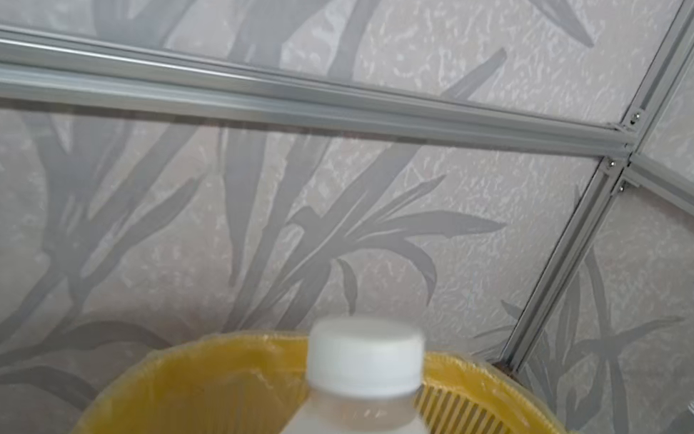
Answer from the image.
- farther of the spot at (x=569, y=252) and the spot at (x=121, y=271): the spot at (x=569, y=252)
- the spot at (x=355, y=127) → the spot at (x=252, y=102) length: 9.1 cm
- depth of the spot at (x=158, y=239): 41.0 cm
